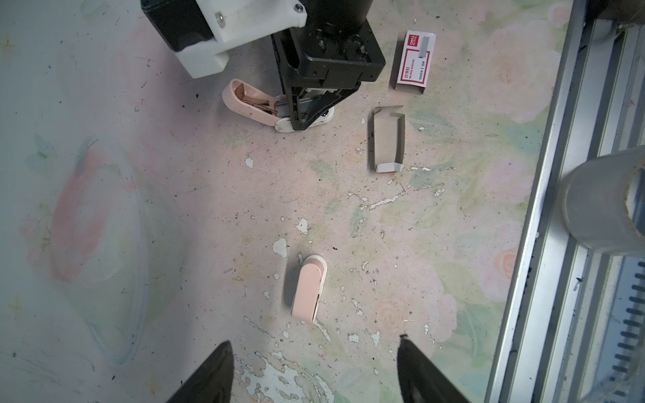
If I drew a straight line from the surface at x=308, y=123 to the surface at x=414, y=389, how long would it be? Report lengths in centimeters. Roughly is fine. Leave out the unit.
20
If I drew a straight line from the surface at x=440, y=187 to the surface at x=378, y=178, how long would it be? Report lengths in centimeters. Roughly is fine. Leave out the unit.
7
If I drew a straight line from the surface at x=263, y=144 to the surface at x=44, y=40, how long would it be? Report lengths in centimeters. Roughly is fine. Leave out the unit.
32
